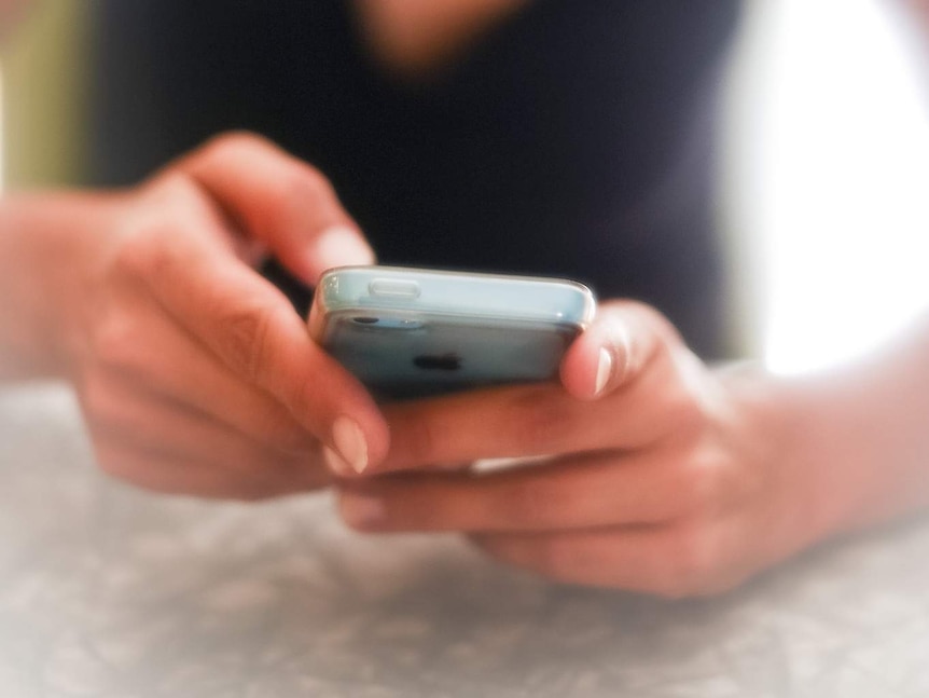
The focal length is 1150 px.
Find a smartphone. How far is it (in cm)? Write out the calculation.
Position in the image: (445, 327)
Edge pixels: (309, 325), (583, 329)
Size in pixels = sqrt((583 - 309)**2 + (329 - 325)**2) = 274 px
Physical size ~ 5.9 cm
Depth = focal length * physical size / size in pixels = 1150 * 5.9 / 274 = 24.8 cm
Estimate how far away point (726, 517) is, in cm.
32.1
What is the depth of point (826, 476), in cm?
34.9
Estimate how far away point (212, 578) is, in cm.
32.7
